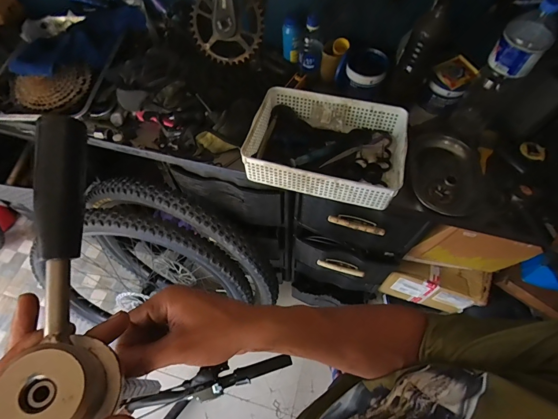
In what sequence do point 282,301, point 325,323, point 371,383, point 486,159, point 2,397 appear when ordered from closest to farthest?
point 2,397 < point 325,323 < point 371,383 < point 486,159 < point 282,301

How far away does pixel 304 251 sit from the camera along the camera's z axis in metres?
1.01

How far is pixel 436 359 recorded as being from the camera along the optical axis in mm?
333

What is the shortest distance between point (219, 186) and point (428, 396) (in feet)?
2.19

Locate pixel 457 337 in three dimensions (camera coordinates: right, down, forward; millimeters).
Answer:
(179, 128, 328)

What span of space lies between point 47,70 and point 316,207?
0.70 m

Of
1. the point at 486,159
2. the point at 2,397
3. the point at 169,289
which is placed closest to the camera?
the point at 2,397

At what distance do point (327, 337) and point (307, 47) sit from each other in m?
0.74

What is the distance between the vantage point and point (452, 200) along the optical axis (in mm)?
699

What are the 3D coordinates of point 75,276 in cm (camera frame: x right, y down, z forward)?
(-85.1, 27.9, 136.5)

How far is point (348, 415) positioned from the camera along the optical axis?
15.30 inches

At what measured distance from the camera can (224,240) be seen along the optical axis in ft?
2.96

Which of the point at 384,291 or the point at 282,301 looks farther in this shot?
the point at 282,301

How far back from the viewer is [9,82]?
795 millimetres

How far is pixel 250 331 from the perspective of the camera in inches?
11.86

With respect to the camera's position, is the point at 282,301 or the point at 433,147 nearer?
the point at 433,147

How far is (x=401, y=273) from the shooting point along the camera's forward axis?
105.8cm

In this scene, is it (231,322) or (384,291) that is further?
(384,291)

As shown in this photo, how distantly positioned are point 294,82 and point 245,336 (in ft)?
2.45

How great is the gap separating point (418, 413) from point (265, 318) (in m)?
0.15

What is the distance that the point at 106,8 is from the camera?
0.90m

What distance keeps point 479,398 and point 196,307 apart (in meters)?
0.23

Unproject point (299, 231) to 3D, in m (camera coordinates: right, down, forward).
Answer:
(0.060, 0.067, 0.984)
